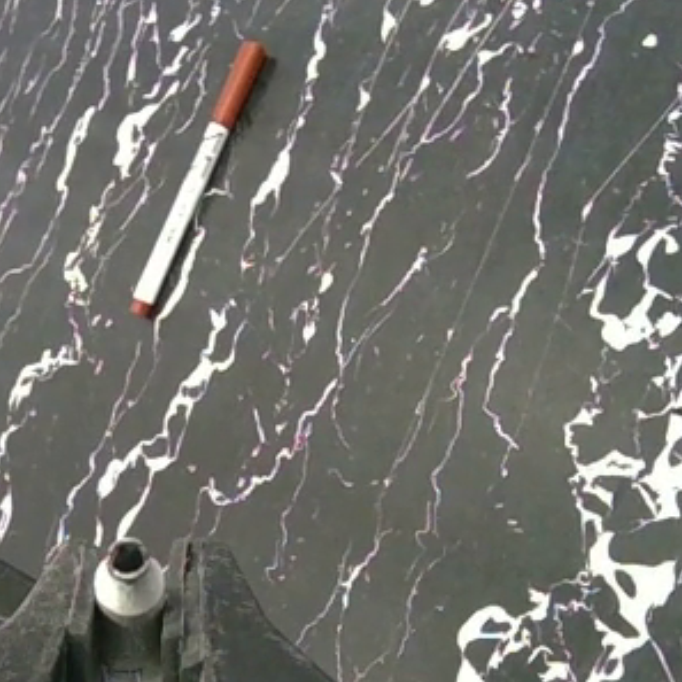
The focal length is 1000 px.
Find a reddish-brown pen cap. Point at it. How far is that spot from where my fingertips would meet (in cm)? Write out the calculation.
Where the fingertips would meet: pixel (143, 559), depth ≈ 14.9 cm
Reddish-brown pen cap: pixel (249, 65), depth ≈ 47.4 cm
Forward = object depth - fingertip depth = 47.4 - 14.9 = 32.5 cm
Right of the fingertips ≈ 3.2 cm
Down from the fingertips ≈ -19.8 cm
Total distance = √(forward² + right² + down²) = √(32.5² + 3.2² + (-19.8)²) = 38.2 cm
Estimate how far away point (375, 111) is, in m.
0.420
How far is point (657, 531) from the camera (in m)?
0.297
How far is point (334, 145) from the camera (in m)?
0.433
